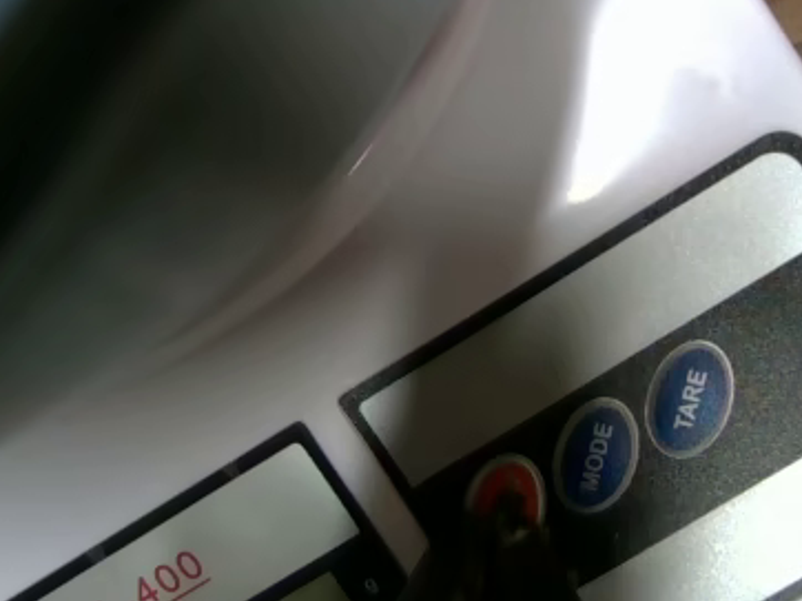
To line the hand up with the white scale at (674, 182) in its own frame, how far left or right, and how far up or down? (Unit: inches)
Right by 0.9in / up by 1.8in
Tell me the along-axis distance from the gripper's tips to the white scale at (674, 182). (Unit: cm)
1.7cm
